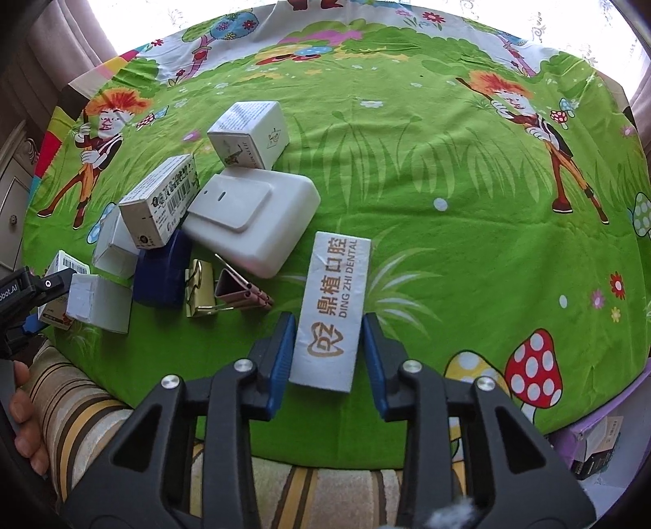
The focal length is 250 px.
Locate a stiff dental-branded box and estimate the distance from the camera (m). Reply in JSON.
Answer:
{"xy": [332, 309], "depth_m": 0.116}

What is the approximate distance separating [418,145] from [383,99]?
73 millimetres

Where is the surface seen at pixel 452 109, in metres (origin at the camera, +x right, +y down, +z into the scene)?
(0.122, -0.143, 0.198)

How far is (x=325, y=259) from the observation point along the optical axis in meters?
0.126

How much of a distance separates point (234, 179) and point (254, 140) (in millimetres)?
28

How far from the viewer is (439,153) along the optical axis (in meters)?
0.171

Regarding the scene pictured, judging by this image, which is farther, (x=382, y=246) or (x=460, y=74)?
(x=460, y=74)

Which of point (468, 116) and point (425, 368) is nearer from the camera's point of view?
point (425, 368)

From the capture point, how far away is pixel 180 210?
0.471ft

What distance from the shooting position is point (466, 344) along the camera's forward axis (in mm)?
117

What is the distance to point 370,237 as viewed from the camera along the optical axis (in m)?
0.147

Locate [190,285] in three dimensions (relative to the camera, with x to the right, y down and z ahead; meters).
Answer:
(-0.084, 0.019, 0.134)

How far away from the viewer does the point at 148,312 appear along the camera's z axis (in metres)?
0.138

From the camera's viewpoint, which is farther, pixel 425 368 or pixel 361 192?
pixel 361 192

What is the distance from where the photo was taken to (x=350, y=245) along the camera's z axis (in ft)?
0.420

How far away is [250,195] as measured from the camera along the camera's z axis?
137 mm

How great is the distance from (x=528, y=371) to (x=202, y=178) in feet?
0.901
